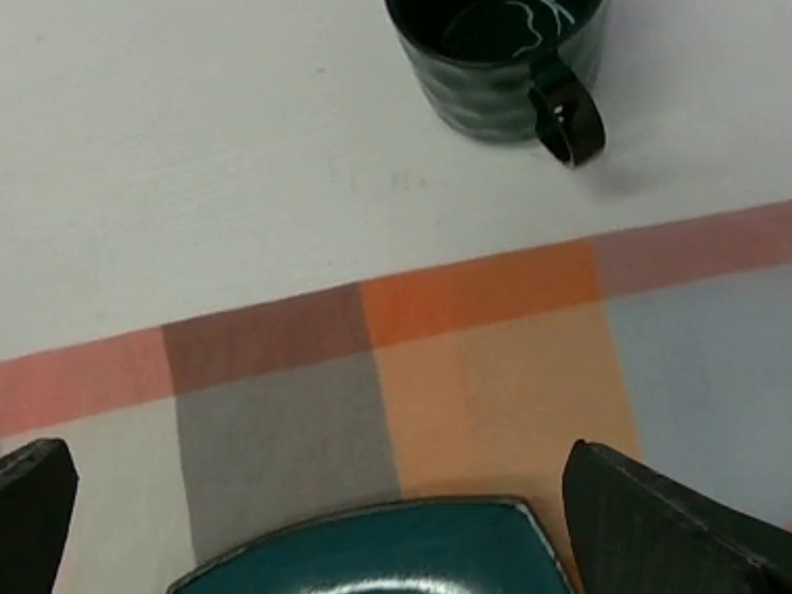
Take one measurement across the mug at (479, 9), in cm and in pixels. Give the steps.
Actual span ≈ 8.3 cm
Edges: (385, 4), (604, 17)
Apparent span = √((604 − 385)² + (17 − 4)²) = 219 px
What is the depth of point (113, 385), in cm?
42.0
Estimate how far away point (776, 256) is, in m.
0.341
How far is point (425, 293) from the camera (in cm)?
38.1
